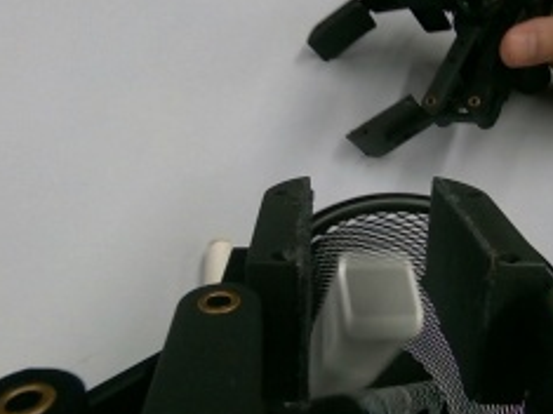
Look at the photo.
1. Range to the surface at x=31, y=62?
Approximately 299 mm.
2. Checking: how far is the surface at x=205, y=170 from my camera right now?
Approximately 266 mm.
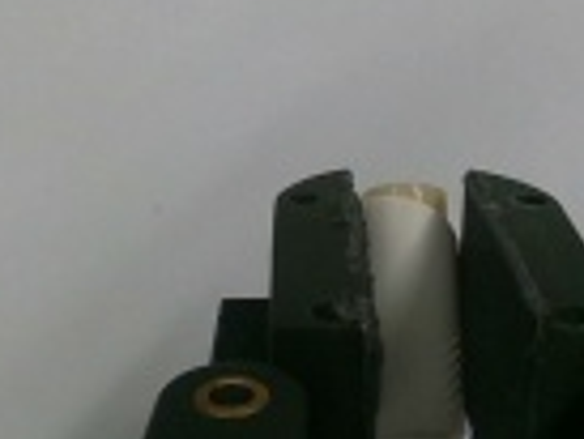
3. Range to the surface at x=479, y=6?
Approximately 217 mm.
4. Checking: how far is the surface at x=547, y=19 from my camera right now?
Approximately 216 mm.
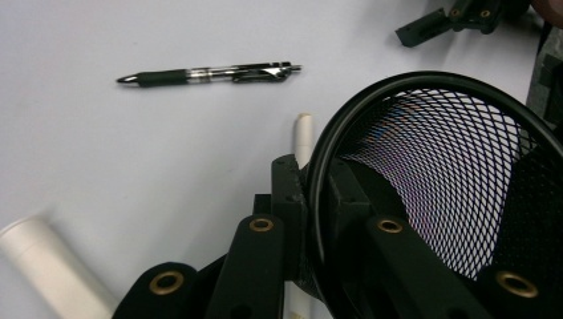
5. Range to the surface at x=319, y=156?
Approximately 96 mm.
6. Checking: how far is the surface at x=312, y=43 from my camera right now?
Approximately 265 mm.
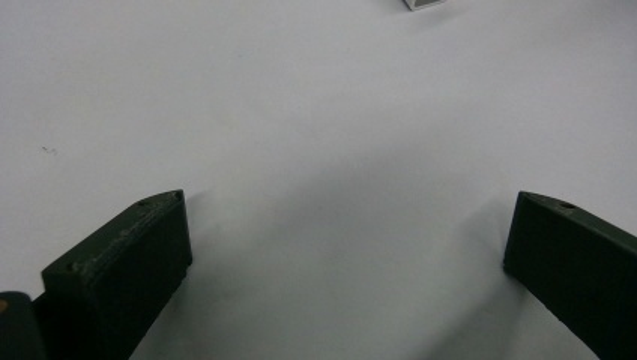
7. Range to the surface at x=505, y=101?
Approximately 123 mm.
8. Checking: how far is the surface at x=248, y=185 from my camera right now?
Approximately 109 mm.
